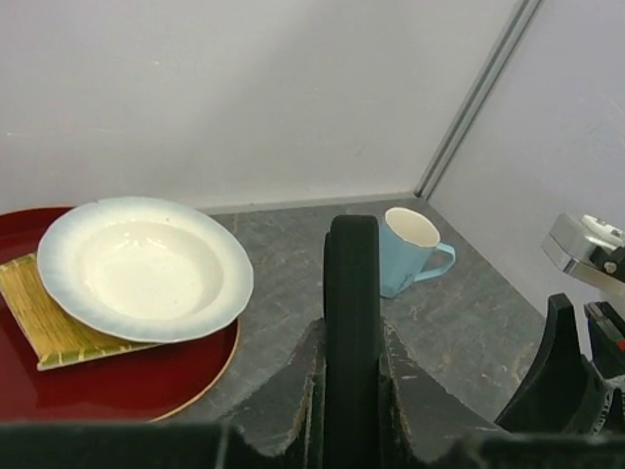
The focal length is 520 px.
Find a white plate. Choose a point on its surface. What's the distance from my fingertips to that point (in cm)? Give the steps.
Where the fingertips would meet: at (355, 332), depth ≈ 14.9 cm
White plate: at (145, 269), depth ≈ 55.2 cm
Ahead = object depth - fingertip depth = 55.2 - 14.9 = 40.3 cm
Right of the fingertips ≈ -23.0 cm
Down from the fingertips ≈ -1.7 cm
Straight-line distance = √(ahead² + right² + down²) = √(40.3² + (-23.0)² + (-1.7)²) = 46.4 cm
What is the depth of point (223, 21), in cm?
58.5
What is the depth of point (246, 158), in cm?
74.5
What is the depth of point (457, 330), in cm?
75.7
